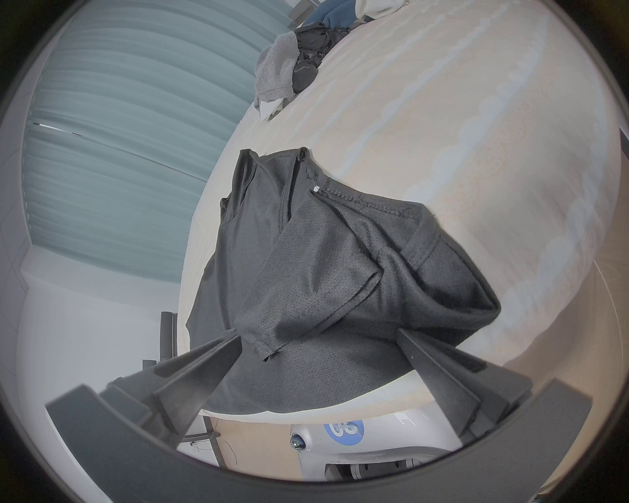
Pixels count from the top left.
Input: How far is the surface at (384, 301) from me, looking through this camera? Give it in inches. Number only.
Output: 3.5
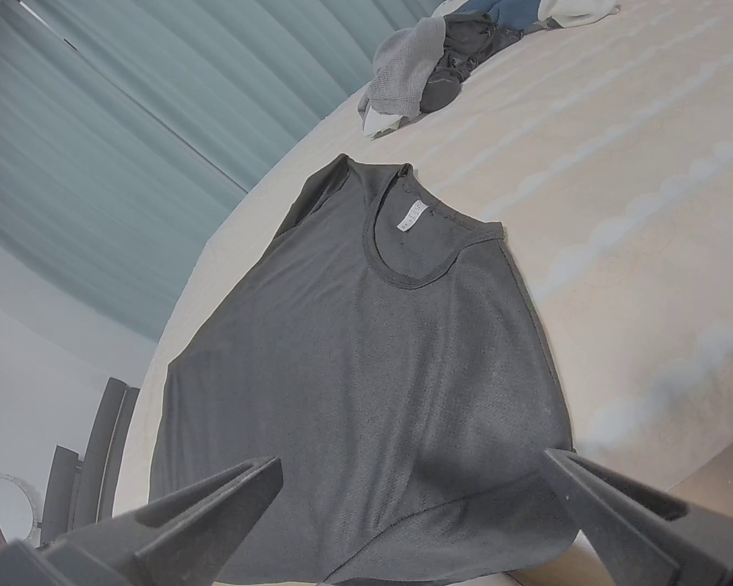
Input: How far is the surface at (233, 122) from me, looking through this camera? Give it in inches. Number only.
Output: 53.2
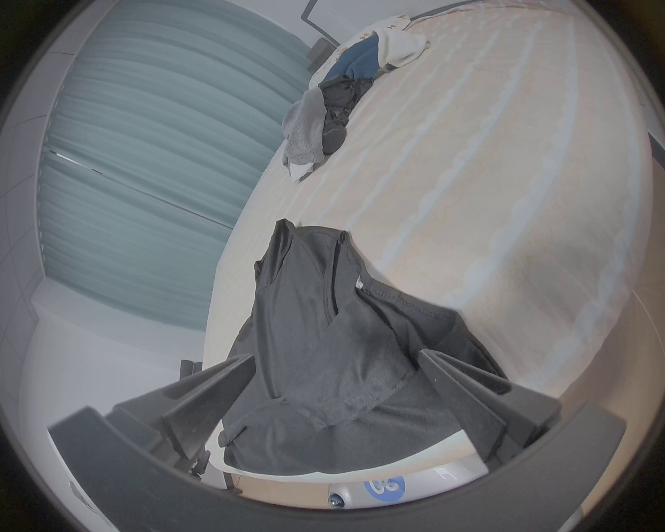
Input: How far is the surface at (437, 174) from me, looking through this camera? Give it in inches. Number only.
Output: 5.8
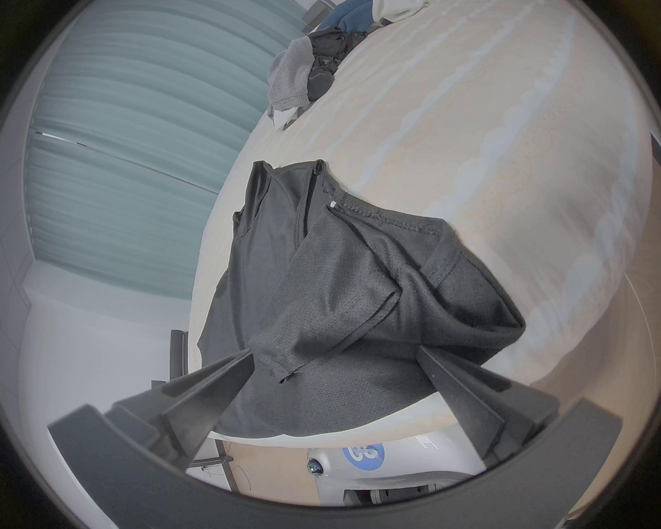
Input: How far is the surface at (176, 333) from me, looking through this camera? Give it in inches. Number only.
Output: 64.6
